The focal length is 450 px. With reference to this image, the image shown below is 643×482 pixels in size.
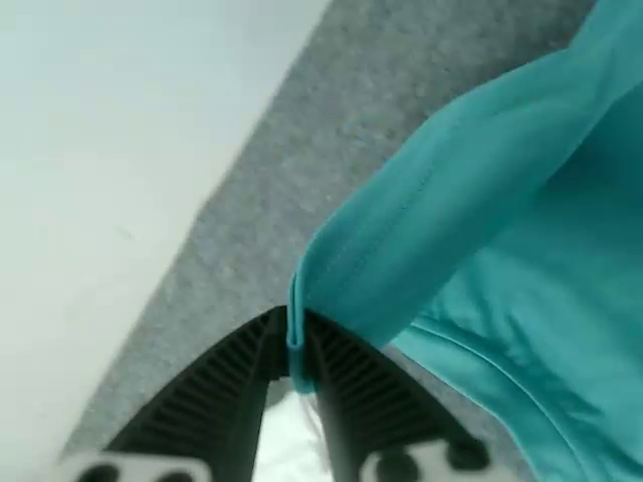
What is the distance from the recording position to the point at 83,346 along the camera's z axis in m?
0.456

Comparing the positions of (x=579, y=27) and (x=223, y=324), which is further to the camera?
(x=223, y=324)

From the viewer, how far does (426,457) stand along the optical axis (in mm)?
75

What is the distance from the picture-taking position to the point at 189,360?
391 mm

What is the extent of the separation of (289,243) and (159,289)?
17.0cm

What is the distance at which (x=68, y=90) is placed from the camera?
0.273m

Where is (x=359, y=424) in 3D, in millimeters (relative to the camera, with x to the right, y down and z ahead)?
(8, 36, 89)

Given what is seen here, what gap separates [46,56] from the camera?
25.2 cm

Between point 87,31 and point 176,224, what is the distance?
177mm

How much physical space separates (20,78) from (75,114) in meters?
0.038

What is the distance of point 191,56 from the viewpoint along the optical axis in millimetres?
301

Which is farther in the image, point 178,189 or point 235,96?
point 178,189

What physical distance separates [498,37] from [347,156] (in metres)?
0.110

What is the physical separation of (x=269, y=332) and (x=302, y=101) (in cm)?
24.6

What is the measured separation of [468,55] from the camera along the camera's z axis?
0.254 meters

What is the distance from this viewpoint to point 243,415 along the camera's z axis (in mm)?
91

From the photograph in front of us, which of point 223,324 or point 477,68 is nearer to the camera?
point 477,68

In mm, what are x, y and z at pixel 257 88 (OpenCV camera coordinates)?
(-47, -116, 344)

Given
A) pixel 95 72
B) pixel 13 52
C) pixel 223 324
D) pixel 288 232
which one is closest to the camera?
pixel 13 52

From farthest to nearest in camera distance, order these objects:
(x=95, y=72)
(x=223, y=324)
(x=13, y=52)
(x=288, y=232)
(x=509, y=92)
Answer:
(x=223, y=324) → (x=288, y=232) → (x=95, y=72) → (x=13, y=52) → (x=509, y=92)

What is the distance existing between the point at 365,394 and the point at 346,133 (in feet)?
0.761

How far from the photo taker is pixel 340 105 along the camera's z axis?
309 millimetres

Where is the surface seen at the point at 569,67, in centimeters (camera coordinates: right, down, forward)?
(9.0, -6.3, 16.3)
